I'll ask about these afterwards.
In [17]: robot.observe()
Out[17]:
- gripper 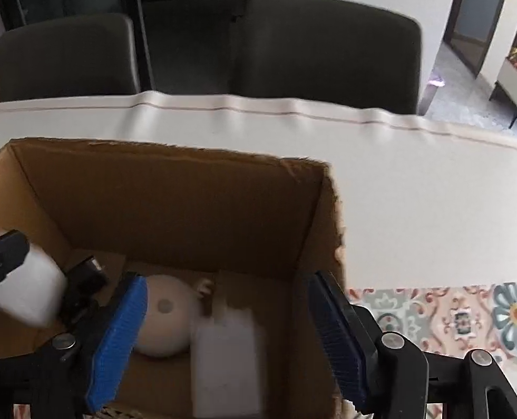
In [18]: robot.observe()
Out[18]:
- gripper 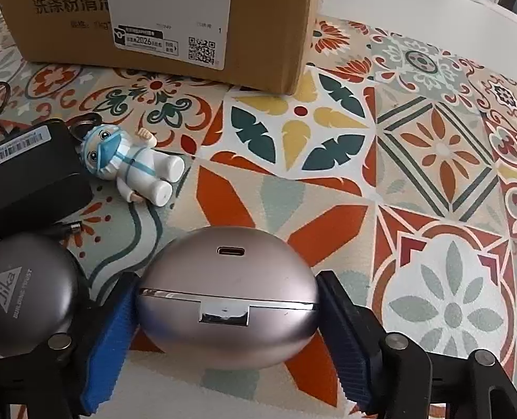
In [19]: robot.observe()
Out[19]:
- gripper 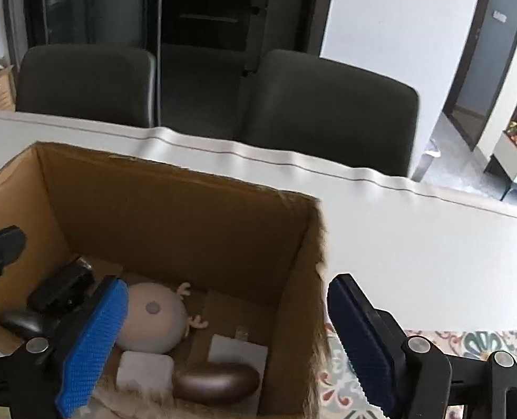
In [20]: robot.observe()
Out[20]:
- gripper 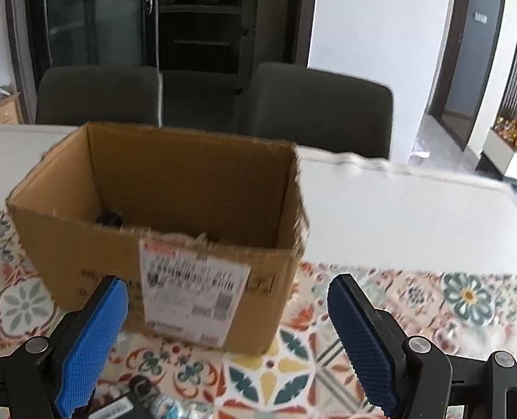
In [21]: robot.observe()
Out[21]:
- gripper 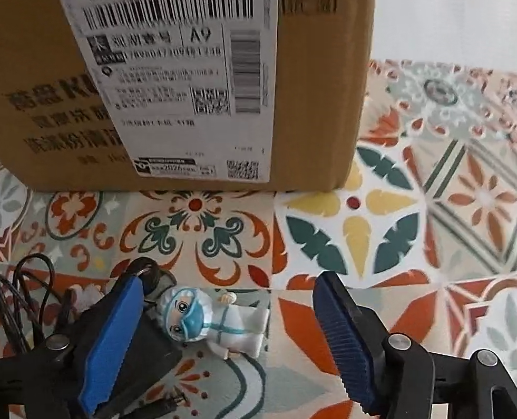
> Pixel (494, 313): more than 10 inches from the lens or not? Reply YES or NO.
NO
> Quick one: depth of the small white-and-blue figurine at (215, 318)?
Somewhere near 5.3 inches.
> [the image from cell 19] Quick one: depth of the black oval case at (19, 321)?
That's 7.9 inches.
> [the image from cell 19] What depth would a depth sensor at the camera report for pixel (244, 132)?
Around 27.6 inches.
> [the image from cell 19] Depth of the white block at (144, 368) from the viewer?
Around 8.7 inches.
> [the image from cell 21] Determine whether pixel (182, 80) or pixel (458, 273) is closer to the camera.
Pixel (182, 80) is closer to the camera.
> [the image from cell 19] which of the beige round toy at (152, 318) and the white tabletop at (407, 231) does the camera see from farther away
That's the white tabletop.
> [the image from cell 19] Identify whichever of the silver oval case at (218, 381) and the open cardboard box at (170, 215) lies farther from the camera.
My answer is the open cardboard box.
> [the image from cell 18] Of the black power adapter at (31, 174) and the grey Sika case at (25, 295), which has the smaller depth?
The grey Sika case is closer.
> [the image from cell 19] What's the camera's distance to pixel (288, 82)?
It's roughly 25.3 inches from the lens.
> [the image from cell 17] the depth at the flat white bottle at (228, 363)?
The flat white bottle at (228, 363) sits about 9.0 inches away.
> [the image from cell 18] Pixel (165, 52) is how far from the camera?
Pixel (165, 52) sits about 6.7 inches away.
